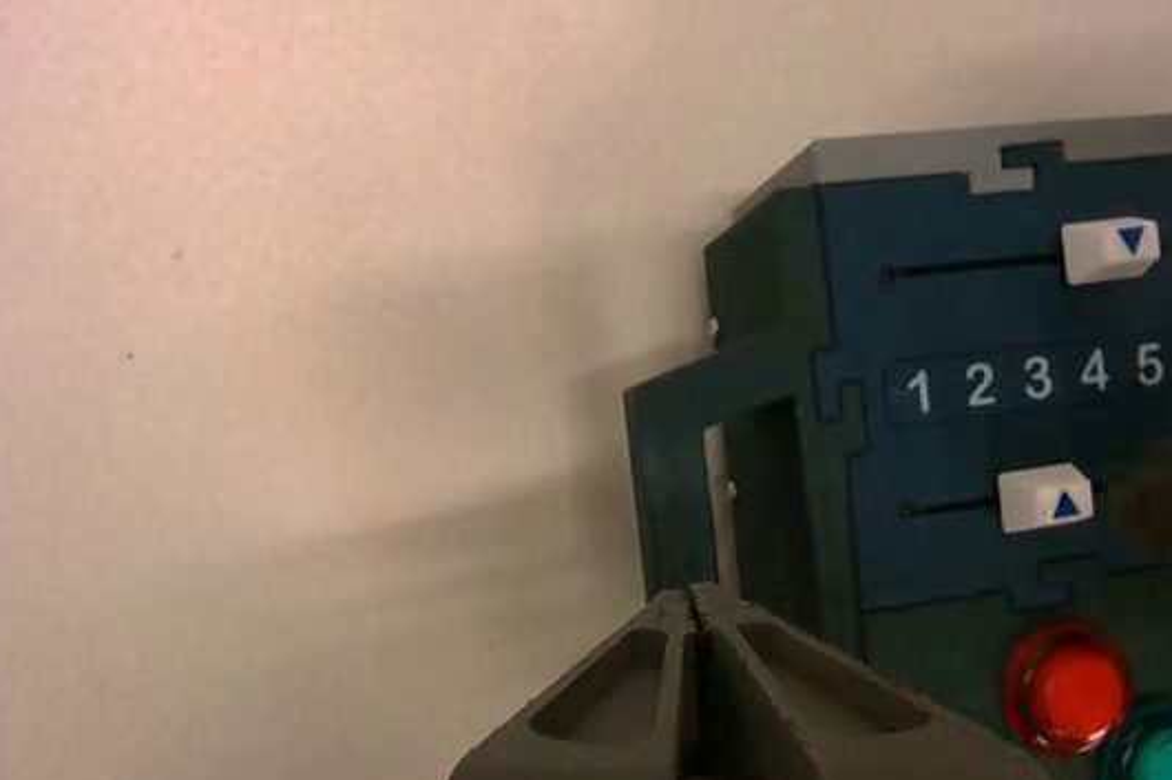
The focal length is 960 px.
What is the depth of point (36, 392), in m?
0.275
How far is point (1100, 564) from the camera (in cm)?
23.1
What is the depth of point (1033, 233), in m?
0.225
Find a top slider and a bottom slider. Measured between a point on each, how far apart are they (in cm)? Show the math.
Top slider: at (1108, 253), depth ~ 21.2 cm
Bottom slider: at (1044, 500), depth ~ 21.3 cm
Gap across the image ~ 5.7 cm
Depth gap = 21.3 - 21.2 = 0.1 cm
Distance = sqrt(gap across the image**2 + depth gap**2) = sqrt(5.7**2 + 0.1**2) = 5.7 cm
